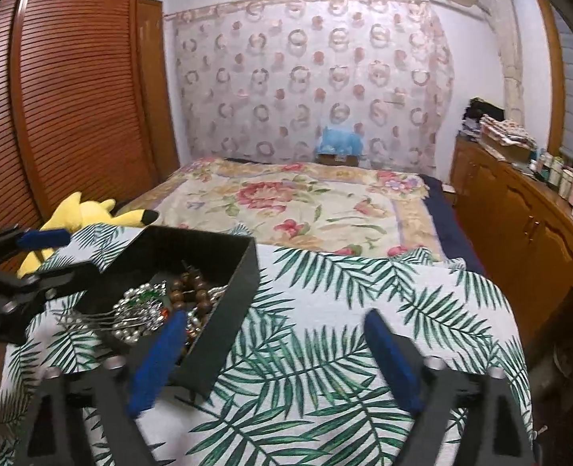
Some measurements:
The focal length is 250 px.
the spot at pixel 299,428 camera distance = 12.7 cm
the spot at pixel 210,308 camera range = 18.5 cm
farther target (the spot at pixel 390,349, the spot at pixel 179,88) = the spot at pixel 179,88
the spot at pixel 212,184 depth estimate = 120.6 cm
camera range to the spot at pixel 221,281 = 23.6 cm
Euclidean the spot at pixel 212,184–the spot at pixel 221,281 = 106.2 cm
